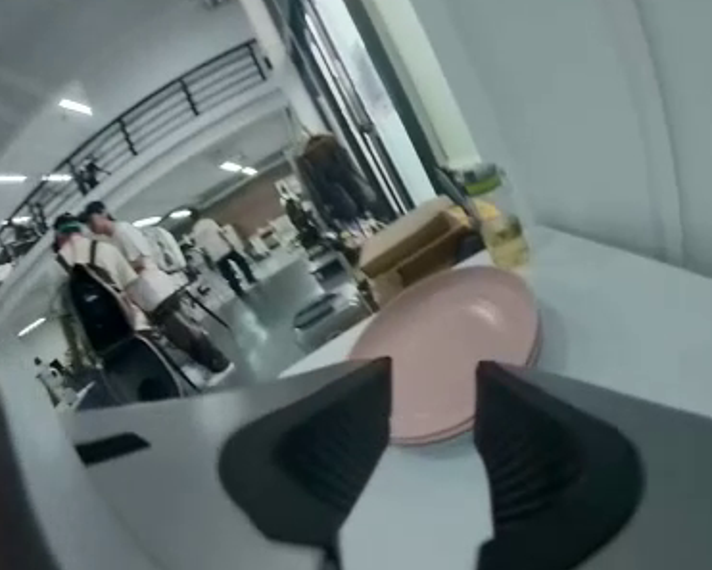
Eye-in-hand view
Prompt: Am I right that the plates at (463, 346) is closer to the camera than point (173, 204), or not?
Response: Yep

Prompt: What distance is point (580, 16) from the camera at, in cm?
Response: Point (580, 16) sits about 16.7 centimetres away.

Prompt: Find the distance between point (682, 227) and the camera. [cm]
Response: It's roughly 21.0 centimetres from the lens.

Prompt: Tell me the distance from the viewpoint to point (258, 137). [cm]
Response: It's roughly 457.9 centimetres from the lens.

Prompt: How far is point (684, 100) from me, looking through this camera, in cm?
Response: That's 12.7 centimetres.

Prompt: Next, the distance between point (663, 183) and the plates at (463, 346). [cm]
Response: I'd say 33.2 centimetres.

